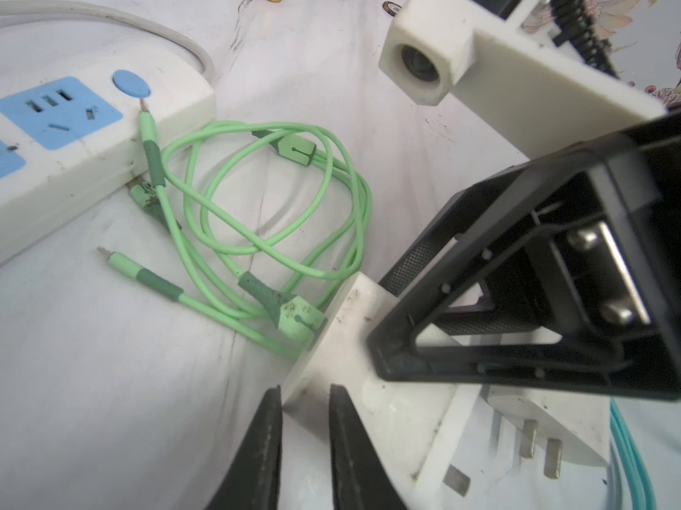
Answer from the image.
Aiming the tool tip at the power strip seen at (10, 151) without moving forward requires 4.4 inches left and 2.5 inches up.
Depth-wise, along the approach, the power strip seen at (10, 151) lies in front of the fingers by 2.0 inches.
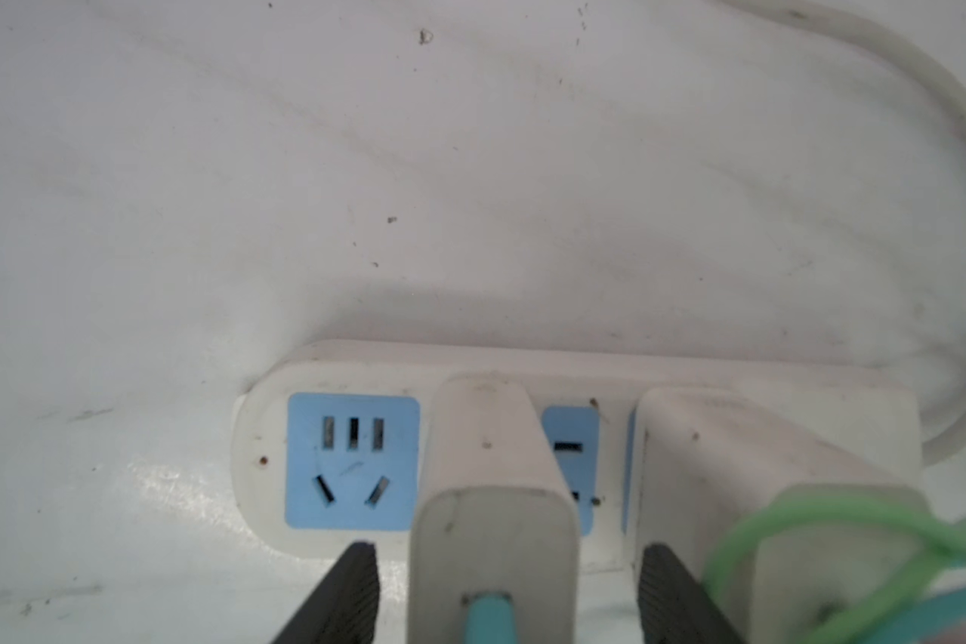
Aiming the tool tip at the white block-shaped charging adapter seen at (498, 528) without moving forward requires 0.1 inches left and 1.0 inches up.
